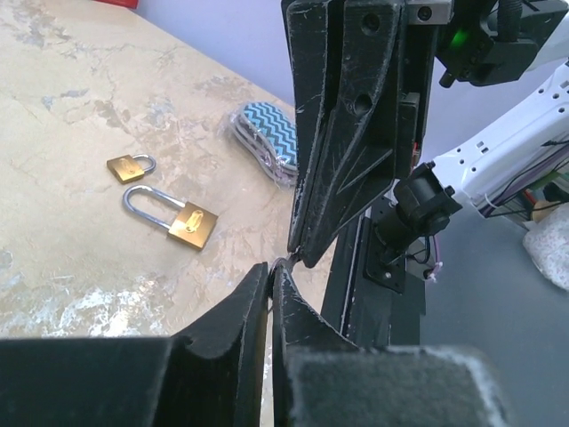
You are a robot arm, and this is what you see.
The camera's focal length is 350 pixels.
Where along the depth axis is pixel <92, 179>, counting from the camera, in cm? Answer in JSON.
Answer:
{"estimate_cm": 42.2}
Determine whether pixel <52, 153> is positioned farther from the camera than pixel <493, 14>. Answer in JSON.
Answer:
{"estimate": true}
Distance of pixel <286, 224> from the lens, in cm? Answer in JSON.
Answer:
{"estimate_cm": 52.1}
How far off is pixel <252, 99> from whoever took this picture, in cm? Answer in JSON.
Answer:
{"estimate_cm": 68.3}
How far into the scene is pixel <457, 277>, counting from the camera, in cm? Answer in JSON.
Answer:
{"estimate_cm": 61.2}
